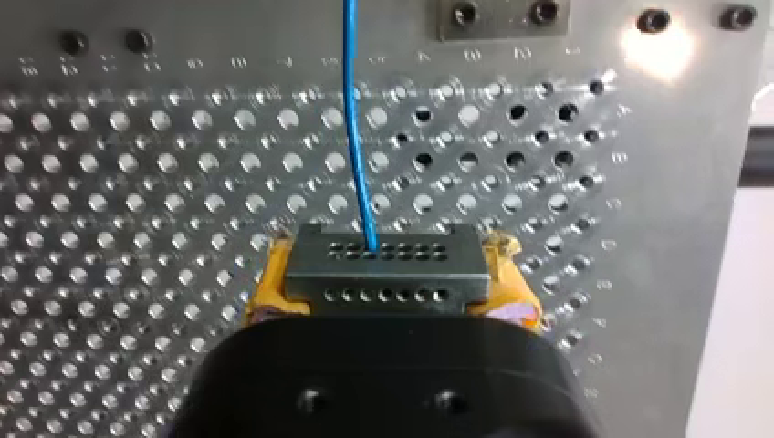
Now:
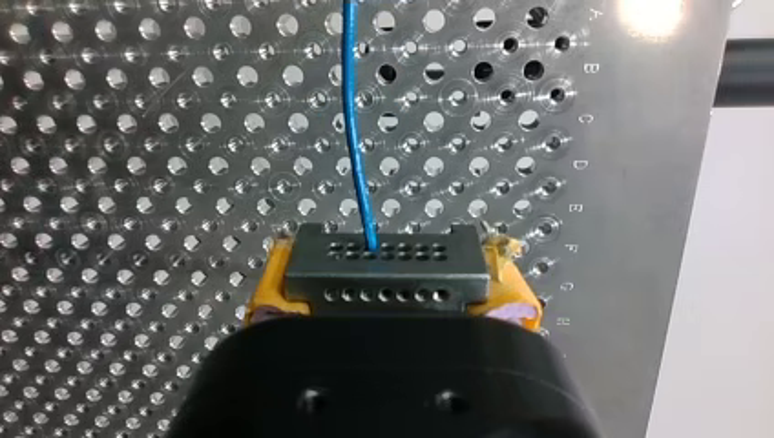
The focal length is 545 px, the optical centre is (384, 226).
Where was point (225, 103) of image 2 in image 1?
[223, 145]
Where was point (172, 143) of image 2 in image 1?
[171, 181]
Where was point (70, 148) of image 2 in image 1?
[73, 186]
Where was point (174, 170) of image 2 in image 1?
[171, 207]
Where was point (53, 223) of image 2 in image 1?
[53, 257]
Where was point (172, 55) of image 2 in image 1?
[173, 101]
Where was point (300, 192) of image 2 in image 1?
hidden
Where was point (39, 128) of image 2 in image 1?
[43, 167]
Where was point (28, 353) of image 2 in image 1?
[23, 383]
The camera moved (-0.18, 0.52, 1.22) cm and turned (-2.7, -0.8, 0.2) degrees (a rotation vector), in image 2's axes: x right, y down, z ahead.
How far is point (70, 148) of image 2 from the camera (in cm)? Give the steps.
In image 1: (73, 186)
Lens distortion: small
With the camera's turn undone = (73, 186) rotated by (2.7, 0.8, -0.2) degrees = (81, 162)
Shift in y = 162 - 148 = 14 px
Pixels from centre = 162 - 226 = -64 px
Depth = (focal length · move down - pixels from centre · move ahead) / shift = (545 · 0.52 - (-64) · 1.22) / 14 = (283.4 - (-78.08)) / 14 = 361.48 / 14 = 25.8 cm
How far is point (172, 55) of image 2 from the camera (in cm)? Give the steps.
In image 1: (173, 101)
Lens distortion: small
With the camera's turn undone = (173, 101) rotated by (2.7, 0.8, -0.2) degrees = (179, 75)
Shift in y = 75 - 55 = 20 px
Pixels from centre = 75 - 226 = -151 px
Depth = (focal length · move down - pixels from centre · move ahead) / shift = (545 · 0.52 - (-151) · 1.22) / 20 = (283.4 - (-184.22)) / 20 = 467.62 / 20 = 23.4 cm
